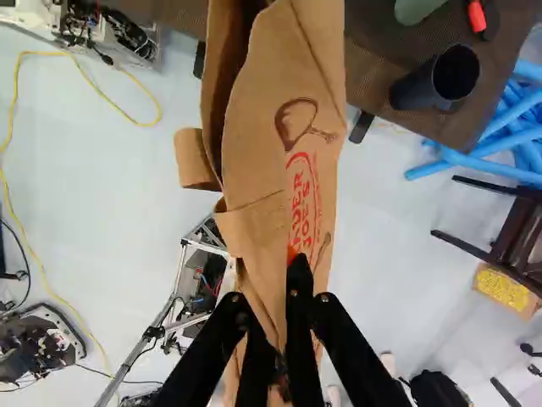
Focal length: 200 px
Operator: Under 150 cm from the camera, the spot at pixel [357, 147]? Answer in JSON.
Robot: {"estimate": true}
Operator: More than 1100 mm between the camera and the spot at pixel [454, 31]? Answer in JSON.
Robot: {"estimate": false}
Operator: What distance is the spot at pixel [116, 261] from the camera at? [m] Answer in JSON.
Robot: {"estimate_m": 1.37}
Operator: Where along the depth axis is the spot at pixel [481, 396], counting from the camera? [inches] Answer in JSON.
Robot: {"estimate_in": 70}
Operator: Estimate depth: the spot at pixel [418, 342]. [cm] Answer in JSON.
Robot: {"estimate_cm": 157}
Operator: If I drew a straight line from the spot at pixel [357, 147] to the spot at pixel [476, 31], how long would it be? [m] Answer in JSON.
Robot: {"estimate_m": 0.71}
